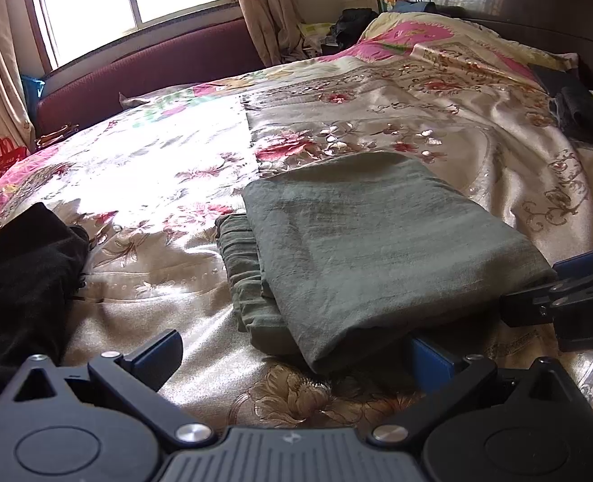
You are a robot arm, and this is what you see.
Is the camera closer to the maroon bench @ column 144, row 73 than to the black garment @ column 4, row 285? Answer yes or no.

No

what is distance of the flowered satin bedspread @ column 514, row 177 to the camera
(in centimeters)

About 32 centimeters

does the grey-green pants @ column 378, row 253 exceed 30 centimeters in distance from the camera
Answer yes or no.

No

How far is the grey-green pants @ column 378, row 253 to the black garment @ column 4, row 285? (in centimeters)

About 33 centimeters

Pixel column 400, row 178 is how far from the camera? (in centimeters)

About 30 centimeters

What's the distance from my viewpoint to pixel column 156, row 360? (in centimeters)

About 12 centimeters

